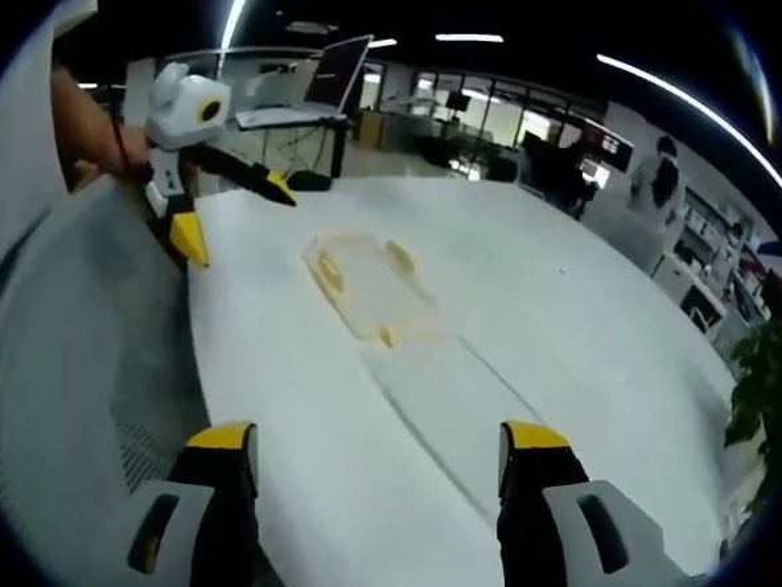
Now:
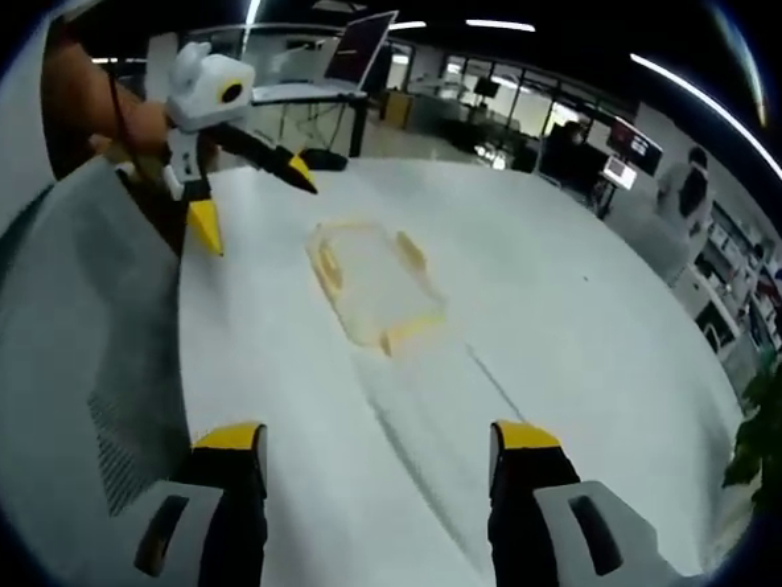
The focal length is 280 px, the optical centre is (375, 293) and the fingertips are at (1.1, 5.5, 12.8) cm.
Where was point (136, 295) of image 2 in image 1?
[148, 307]
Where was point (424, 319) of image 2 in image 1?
[418, 316]
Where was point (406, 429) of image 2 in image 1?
[415, 410]
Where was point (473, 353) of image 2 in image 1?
[469, 346]
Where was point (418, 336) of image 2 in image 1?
[416, 331]
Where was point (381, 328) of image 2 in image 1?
[380, 325]
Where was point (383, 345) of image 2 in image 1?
[385, 340]
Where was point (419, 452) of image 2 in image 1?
[430, 431]
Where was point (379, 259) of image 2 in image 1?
[373, 265]
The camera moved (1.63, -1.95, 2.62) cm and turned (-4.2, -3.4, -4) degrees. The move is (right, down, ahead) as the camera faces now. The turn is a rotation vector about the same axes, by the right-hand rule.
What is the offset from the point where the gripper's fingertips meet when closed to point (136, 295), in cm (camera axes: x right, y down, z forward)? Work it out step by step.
Same point in image 1: (148, 307)
Lens distortion: too large to triangulate
Estimated depth ~ 20.3 cm
Right of the camera ~ -23.7 cm
Down from the camera ~ 0.2 cm
From the fingertips = (right, down, depth) - fingertips = (-23.7, 0.2, 20.3) - (1.1, 5.5, 12.8) = (-24.8, -5.3, 7.5) cm
Between the fingers? no
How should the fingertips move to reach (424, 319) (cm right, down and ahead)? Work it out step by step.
Same point in image 1: (418, 316)
Lens distortion: small
Corrected for the turn = (418, 316) rotated by (4.2, 3.4, 4) degrees = (434, 299)
Shift in y = 299 - 319 = -20 px
Pixels from centre = 299 - 293 = 6 px
Depth = (focal length * move down - pixels from centre * move ahead) / shift = (280 * (-1.95) - 6 * 2.62) / (-20) = (-546 - 15.72) / (-20) = -561.72 / (-20) = 28.1 cm
Right of the camera = (x - centre x) * depth / focal length = (424 - 375) * 28.1 / 280 = 4.9 cm
Down from the camera = (y - centre y) * depth / focal length = (319 - 293) * 28.1 / 280 = 2.6 cm
From the fingertips = (right, down, depth) - fingertips = (4.9, 2.6, 28.1) - (1.1, 5.5, 12.8) = (3.8, -2.9, 15.3) cm
Between the fingers? no
